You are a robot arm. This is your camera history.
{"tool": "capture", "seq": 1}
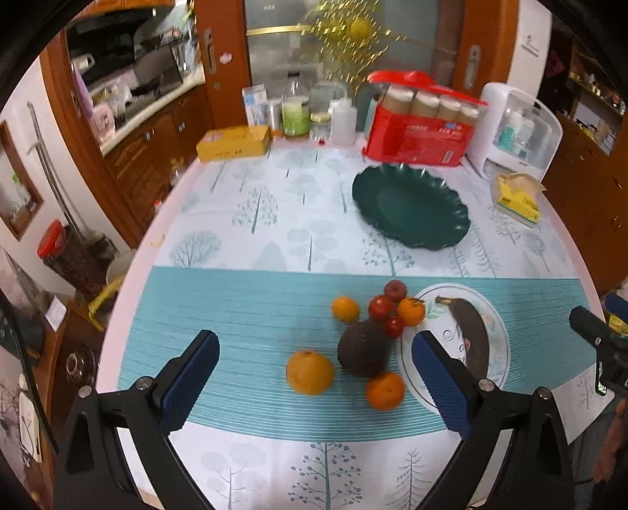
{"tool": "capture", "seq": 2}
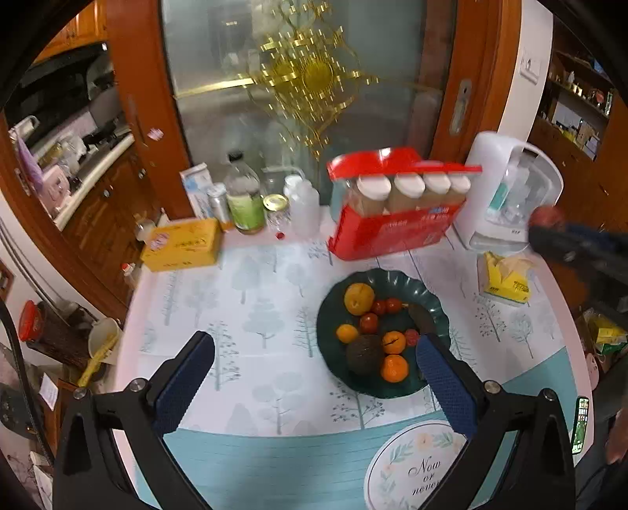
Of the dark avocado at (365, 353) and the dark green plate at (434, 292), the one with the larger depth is the dark green plate.
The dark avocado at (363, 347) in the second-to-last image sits 0.23 m from the camera.
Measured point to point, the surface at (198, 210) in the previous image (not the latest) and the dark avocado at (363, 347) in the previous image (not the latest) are 0.39 m apart.
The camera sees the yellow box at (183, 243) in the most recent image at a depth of 0.46 m.
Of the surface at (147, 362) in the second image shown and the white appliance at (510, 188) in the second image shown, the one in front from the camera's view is the surface at (147, 362) in the second image shown.
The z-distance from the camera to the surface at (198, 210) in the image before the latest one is 0.43 m.
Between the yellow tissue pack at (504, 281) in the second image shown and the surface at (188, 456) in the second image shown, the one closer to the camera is the surface at (188, 456) in the second image shown.
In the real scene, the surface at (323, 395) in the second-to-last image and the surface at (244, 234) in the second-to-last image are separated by 0.28 m, point to point.
